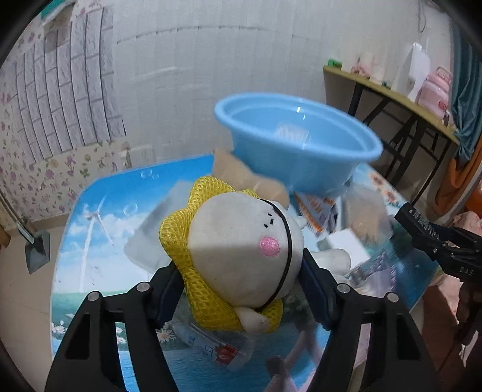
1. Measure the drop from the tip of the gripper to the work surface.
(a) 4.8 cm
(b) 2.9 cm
(a)
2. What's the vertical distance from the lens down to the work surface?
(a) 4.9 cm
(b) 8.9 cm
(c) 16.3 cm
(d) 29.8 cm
(c)
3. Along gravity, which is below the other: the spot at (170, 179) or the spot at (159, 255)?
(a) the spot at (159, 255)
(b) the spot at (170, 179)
(b)
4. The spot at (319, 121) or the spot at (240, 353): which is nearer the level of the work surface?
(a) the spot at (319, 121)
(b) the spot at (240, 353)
(b)
